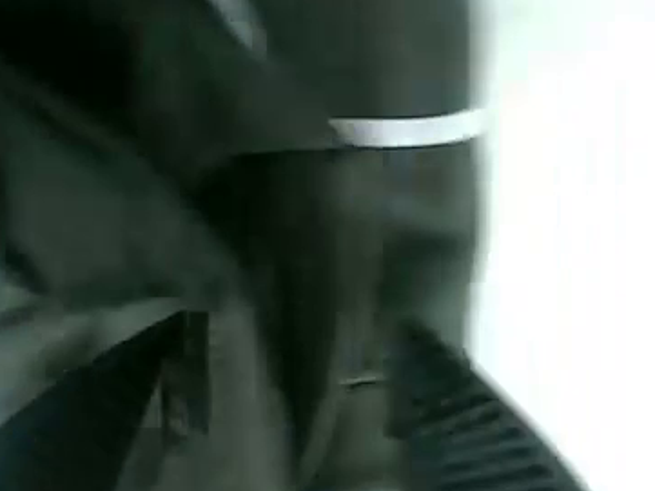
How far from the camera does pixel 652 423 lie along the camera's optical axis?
18.2 cm

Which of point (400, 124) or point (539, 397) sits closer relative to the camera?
point (400, 124)

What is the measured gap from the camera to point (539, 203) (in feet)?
0.514

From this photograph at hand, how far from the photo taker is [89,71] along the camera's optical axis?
0.135 metres

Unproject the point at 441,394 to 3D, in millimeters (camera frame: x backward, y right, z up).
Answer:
(-114, 15, -20)

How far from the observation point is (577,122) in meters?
0.150

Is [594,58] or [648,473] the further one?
[648,473]

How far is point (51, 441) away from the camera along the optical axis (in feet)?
0.323

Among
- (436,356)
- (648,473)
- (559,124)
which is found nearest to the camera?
(436,356)

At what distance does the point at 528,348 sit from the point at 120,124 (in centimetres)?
9.3

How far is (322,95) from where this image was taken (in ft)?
0.443

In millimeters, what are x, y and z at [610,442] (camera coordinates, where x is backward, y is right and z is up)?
(-183, 60, -42)

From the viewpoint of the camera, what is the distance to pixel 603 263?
0.163 m

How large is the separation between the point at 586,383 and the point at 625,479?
0.029 m

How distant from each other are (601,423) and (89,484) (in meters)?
0.123

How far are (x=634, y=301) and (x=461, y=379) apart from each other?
0.216 ft

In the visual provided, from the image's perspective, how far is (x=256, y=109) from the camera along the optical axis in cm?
13.6

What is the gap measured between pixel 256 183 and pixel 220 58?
0.86 inches

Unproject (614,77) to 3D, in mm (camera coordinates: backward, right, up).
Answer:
(-147, 49, 29)

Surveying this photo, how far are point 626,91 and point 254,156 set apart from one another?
66mm

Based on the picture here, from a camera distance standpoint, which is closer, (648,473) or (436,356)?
(436,356)

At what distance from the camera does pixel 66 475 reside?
0.093 metres

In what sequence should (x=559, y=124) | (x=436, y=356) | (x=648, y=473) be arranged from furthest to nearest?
(x=648, y=473)
(x=559, y=124)
(x=436, y=356)
